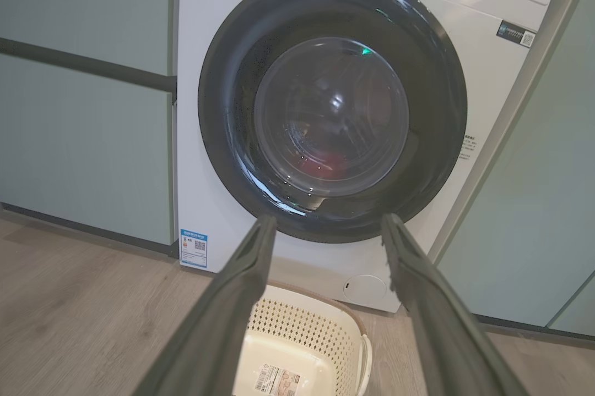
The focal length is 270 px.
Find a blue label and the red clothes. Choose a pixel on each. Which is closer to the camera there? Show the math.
Blue label: pixel (194, 248), depth ≈ 68.8 cm
Red clothes: pixel (329, 164), depth ≈ 58.2 cm
Compare the depths: 58.2 < 68.8
Answer: red clothes
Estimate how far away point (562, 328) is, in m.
0.768
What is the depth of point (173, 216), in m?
0.652
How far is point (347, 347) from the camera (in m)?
0.551
